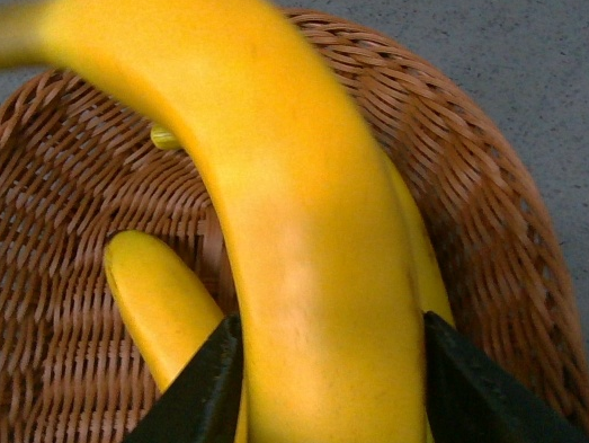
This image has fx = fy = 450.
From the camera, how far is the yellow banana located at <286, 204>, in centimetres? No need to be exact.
8 cm.
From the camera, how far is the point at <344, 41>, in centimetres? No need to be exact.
20 cm.
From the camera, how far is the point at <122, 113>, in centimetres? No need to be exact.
20 cm.
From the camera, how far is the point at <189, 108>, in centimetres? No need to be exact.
8 cm.
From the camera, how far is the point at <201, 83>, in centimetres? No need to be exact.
8 cm.
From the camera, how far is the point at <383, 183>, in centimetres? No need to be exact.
8 cm.
